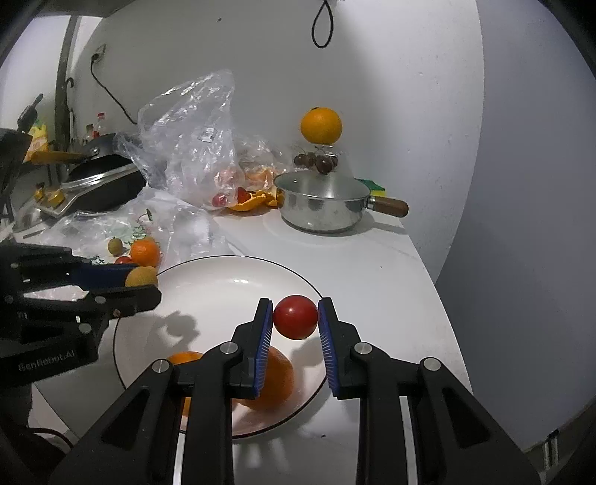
Question: Does point <373, 261> lie beyond 200 mm of the camera? Yes or no?
Answer: Yes.

Question: Calculate the distance from point <175, 302> to the red tomato located at <295, 316>. Answer in mm.
Answer: 141

Question: Is the red tomato located at <295, 316> farther from the camera than point <200, 185>? Yes or no?
Answer: No.

Question: I'm wondering how far point <348, 135> is from point <200, 185>. Answer in mm.
Answer: 408

Question: Check if point <108, 328> is closer to camera than point <407, 259>. Yes or no?
Answer: Yes.

Question: Please tell me the depth of point <348, 135> as seen from the camera. Answer in mm.
Answer: 556

